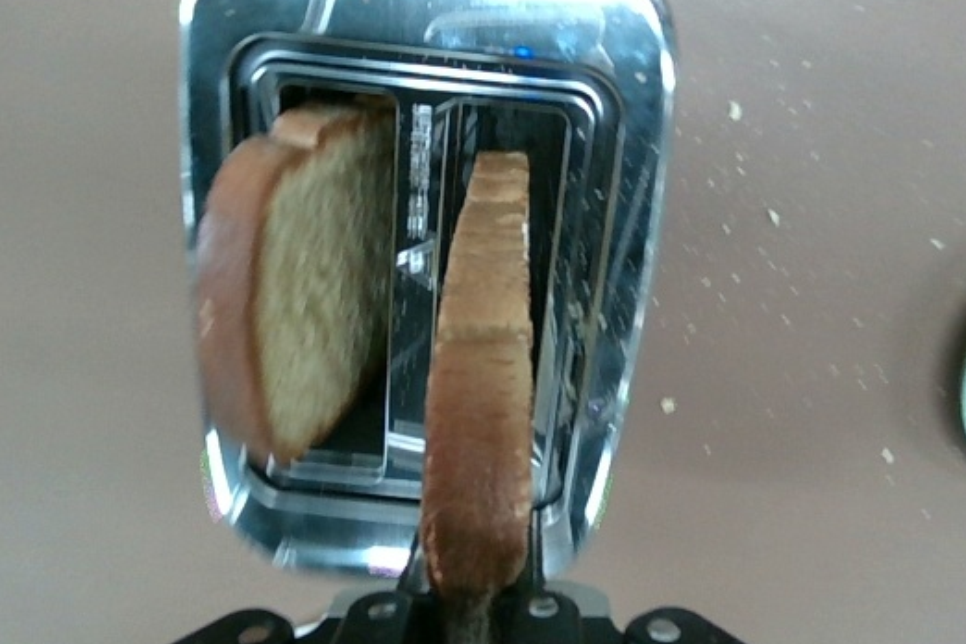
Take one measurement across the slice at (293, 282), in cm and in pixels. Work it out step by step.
True size ≈ 10.6 cm
Opposite edges: (290, 460), (297, 110)
Apparent size = √((297 - 290)² + (460 - 110)²) = 350 px
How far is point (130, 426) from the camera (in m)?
0.471
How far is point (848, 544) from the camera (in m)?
0.495
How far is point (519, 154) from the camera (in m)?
0.217
